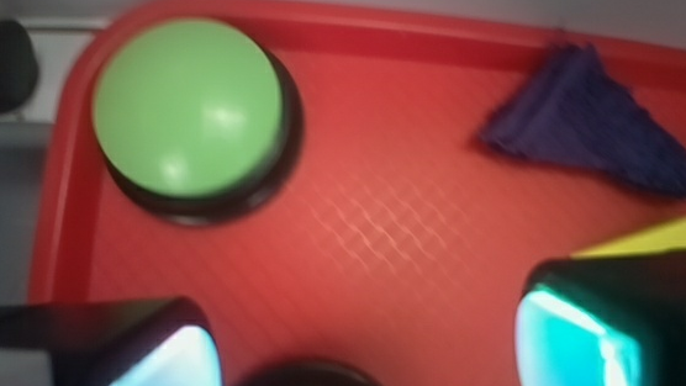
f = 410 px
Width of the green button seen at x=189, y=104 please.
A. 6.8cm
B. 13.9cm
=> A.
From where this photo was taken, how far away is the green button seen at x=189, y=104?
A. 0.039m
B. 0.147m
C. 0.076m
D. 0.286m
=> B.
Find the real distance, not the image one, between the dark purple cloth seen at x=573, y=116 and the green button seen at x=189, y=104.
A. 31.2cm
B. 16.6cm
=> B.
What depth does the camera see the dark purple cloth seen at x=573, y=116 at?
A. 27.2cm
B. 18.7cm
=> B.
